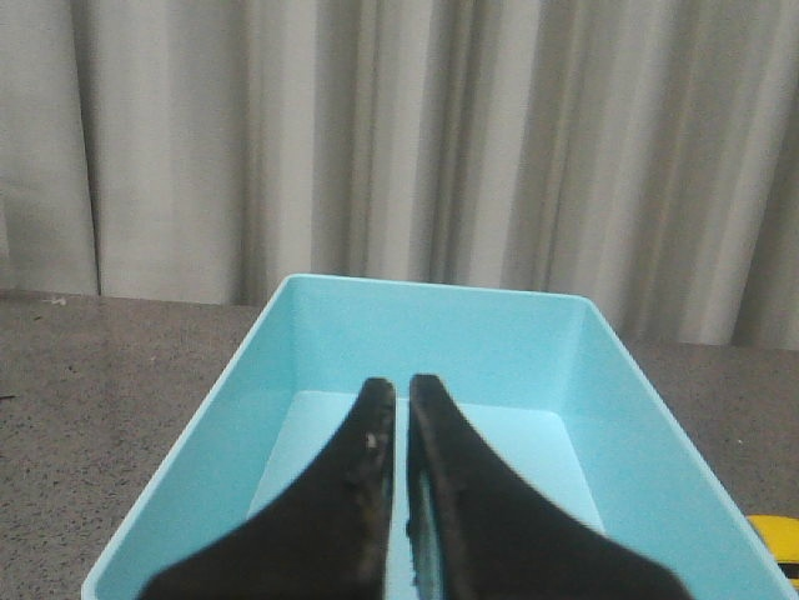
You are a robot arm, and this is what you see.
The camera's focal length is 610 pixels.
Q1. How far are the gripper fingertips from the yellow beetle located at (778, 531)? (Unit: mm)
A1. roughly 337 mm

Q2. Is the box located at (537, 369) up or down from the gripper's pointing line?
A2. The gripper should go down.

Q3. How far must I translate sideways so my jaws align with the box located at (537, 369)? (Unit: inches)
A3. 4.6 in to the right, more or less.

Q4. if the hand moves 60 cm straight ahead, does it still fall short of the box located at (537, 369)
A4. No

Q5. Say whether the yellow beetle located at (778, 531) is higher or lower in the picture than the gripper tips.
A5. In the picture, the yellow beetle located at (778, 531) appears lower than the gripper tips.

